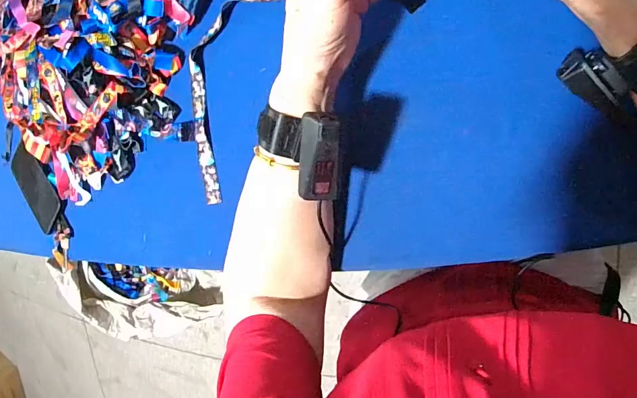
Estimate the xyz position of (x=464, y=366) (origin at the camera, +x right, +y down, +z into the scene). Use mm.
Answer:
(95, 117, 254)

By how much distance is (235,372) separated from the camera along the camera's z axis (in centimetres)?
30.9

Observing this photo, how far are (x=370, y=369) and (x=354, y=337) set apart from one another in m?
0.217

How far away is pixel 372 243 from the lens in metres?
0.402

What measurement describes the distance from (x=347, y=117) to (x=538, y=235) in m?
0.221

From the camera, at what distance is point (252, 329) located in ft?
1.103

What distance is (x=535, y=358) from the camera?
0.246m

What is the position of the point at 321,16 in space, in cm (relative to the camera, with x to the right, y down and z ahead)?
(0.0, -13.4, 28.5)

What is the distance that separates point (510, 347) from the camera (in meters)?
0.261

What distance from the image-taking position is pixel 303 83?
12.39 inches

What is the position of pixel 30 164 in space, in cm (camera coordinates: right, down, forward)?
(-47.9, -4.0, 56.2)

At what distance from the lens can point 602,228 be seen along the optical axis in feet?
1.110

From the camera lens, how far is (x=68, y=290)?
1010mm

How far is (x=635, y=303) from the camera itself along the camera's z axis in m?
0.905

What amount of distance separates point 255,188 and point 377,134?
0.126 meters
